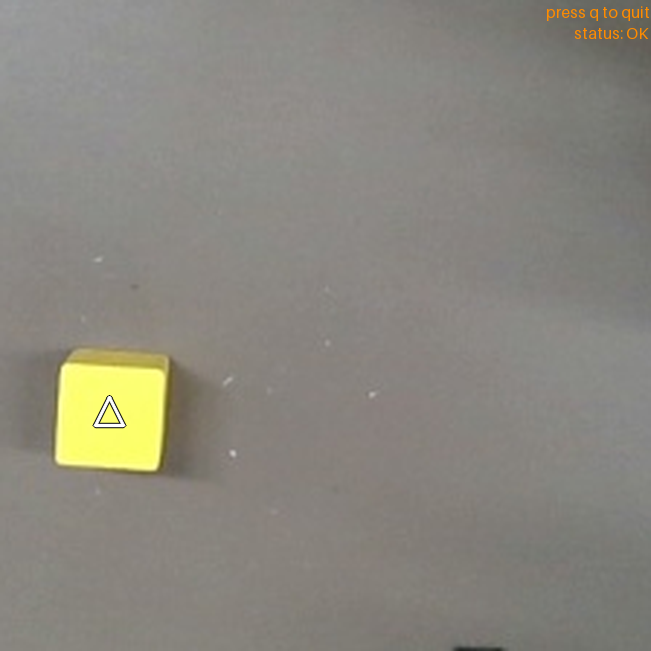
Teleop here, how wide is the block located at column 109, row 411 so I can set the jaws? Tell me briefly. The block located at column 109, row 411: about 5.3 centimeters.
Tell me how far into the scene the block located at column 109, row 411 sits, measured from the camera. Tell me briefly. It's about 53.1 centimeters away.
